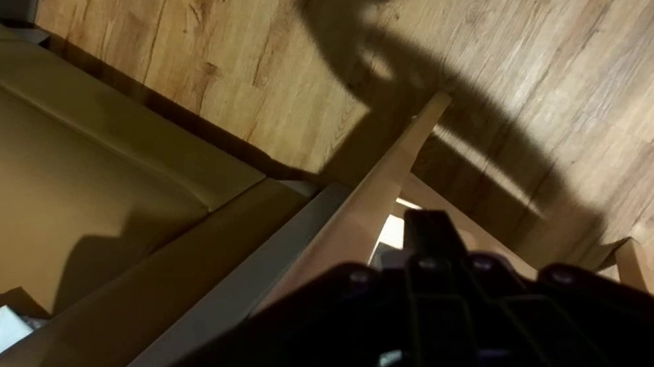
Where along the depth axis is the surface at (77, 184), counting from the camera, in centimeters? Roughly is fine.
67 cm.

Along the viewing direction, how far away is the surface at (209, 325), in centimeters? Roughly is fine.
50 cm.

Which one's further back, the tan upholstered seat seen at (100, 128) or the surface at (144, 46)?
The surface at (144, 46).

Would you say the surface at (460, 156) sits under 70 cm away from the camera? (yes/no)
No.

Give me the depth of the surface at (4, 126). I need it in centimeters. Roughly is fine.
71 cm.

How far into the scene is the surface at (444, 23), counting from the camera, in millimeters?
895 mm.

